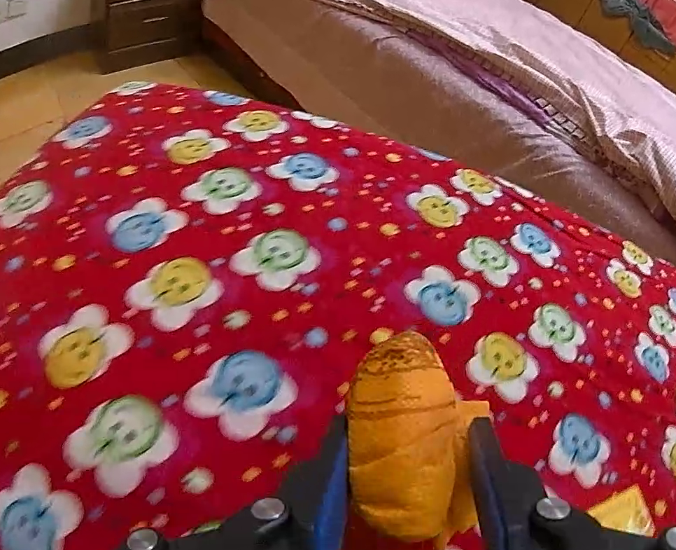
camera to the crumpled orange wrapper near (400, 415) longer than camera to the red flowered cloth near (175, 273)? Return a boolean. False
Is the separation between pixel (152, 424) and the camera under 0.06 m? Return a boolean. False
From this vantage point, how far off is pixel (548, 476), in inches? The camera is 6.3 in from pixel (548, 476).
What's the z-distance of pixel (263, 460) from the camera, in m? I'd say 0.145 m.
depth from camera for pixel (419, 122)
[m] I'd say 0.883 m.
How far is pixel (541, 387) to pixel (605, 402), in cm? Around 4.6 cm.
